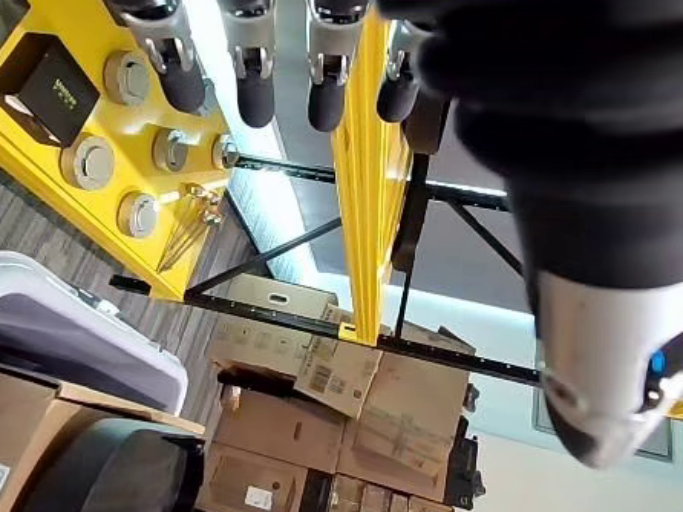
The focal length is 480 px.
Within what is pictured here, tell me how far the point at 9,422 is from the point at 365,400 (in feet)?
4.71

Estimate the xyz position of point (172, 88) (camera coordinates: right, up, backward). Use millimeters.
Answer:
(-57, 57, -154)

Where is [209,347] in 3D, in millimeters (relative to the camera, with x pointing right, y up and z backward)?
(-505, -344, -1774)

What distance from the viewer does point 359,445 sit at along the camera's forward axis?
76.76 inches

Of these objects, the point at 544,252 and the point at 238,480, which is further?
the point at 238,480

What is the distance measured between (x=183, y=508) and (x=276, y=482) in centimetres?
157.7

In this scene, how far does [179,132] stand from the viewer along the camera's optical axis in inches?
36.30

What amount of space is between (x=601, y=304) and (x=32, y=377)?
1.181 ft

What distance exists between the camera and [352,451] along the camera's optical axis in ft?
6.37

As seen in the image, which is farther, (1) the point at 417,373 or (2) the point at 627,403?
(1) the point at 417,373

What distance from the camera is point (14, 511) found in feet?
0.95

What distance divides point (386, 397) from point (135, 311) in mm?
868

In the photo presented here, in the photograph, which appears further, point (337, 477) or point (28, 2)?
point (337, 477)

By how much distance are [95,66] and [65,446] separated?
23.53 inches

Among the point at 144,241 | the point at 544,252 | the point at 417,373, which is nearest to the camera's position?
the point at 544,252

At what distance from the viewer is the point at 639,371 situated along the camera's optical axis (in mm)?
78

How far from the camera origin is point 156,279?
99.8 centimetres

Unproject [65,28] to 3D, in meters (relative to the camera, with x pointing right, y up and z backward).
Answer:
(-0.389, 0.321, -0.628)

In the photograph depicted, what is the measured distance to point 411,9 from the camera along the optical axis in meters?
0.06

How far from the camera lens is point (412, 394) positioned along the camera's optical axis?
1642 mm

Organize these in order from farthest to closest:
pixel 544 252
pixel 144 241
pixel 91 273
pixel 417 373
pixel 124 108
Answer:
pixel 417 373 > pixel 91 273 > pixel 144 241 > pixel 124 108 > pixel 544 252

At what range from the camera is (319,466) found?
6.305 ft

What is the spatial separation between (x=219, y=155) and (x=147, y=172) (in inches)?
10.07
